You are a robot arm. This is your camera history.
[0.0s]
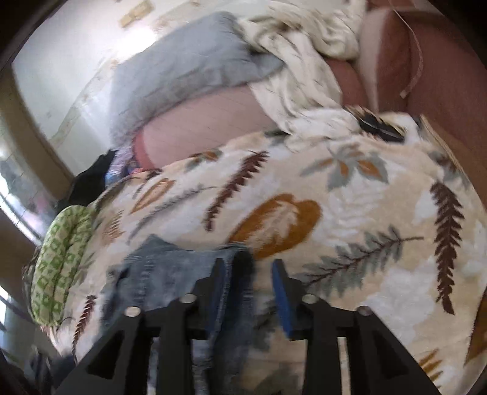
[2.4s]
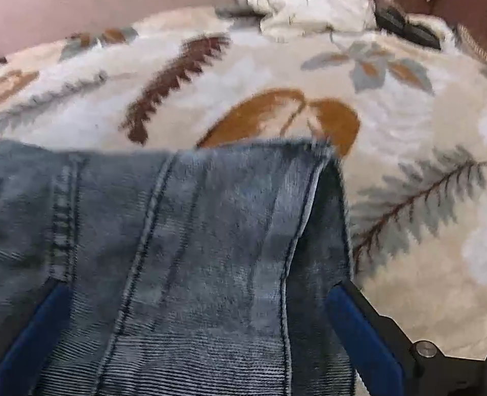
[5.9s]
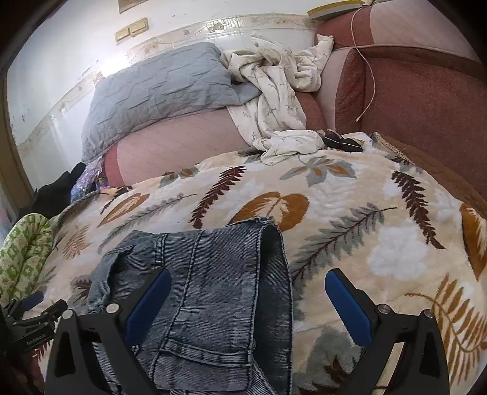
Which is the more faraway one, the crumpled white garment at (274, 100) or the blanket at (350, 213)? the crumpled white garment
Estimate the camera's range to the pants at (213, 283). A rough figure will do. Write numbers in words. one hundred sixty-five millimetres
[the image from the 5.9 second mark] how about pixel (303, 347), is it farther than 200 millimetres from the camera no
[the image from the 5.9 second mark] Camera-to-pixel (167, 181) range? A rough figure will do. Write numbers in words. four hundred eighty-eight millimetres
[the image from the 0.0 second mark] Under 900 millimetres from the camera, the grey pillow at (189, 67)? yes
